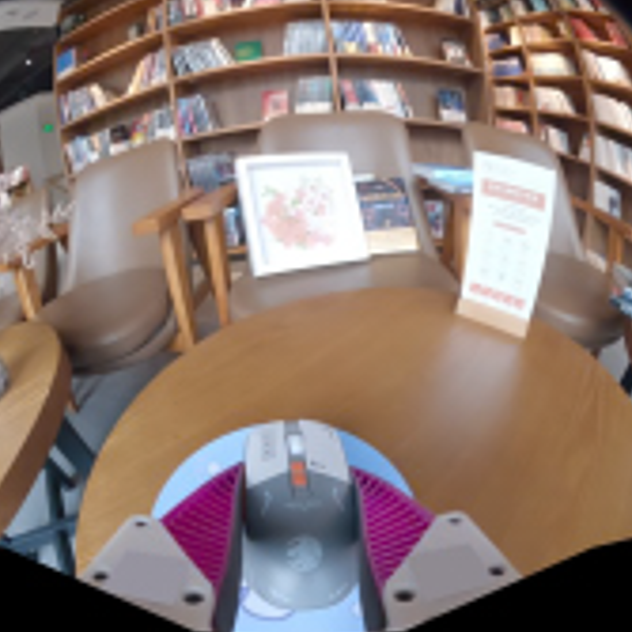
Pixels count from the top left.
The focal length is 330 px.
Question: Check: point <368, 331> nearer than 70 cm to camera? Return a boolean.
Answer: true

